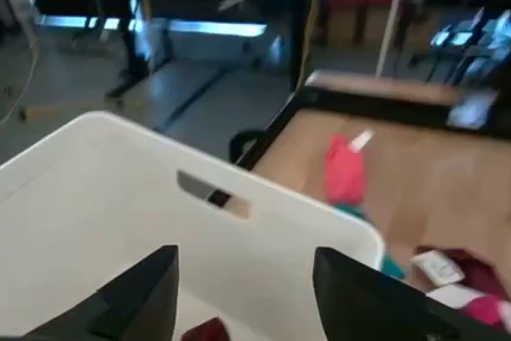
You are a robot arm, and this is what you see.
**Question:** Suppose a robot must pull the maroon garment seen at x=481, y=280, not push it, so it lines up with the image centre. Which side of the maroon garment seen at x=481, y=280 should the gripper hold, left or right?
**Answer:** left

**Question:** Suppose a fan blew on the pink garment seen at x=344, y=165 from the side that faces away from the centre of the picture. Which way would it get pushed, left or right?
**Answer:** left

